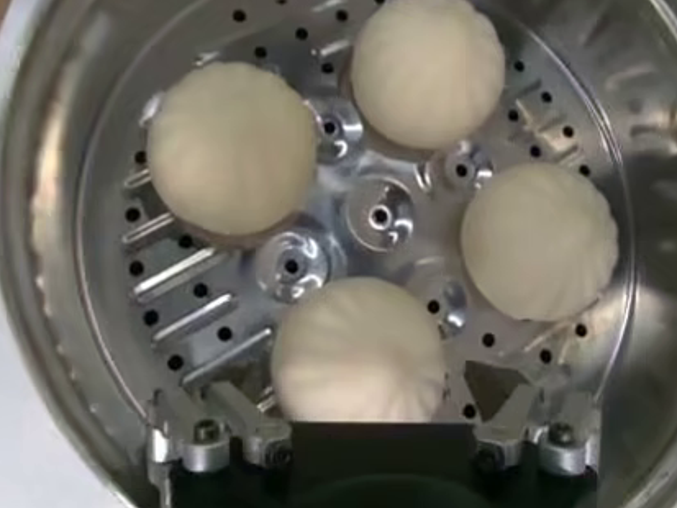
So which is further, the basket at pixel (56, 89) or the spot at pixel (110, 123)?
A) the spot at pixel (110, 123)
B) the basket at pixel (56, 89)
A
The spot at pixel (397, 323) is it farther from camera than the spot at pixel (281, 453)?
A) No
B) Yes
B
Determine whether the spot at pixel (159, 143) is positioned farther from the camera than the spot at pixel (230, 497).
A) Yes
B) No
A
